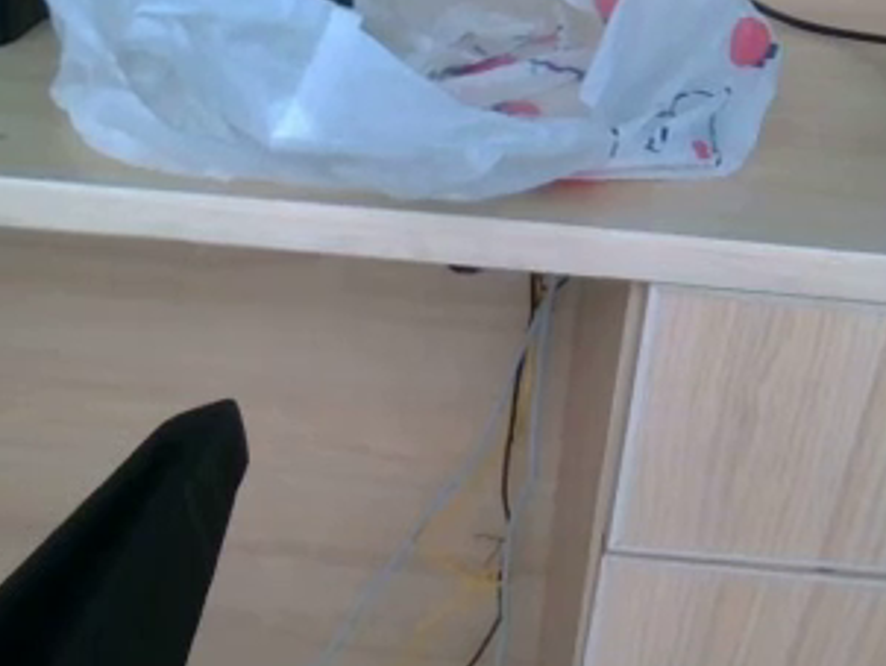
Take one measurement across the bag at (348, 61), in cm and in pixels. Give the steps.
Physical size ≈ 28.5 cm
Edge pixels: (63, 61), (778, 61)
Size in the image = 778 − 63 = 715 px
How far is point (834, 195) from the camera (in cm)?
36.7
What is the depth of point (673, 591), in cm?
44.0
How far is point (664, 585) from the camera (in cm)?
43.7
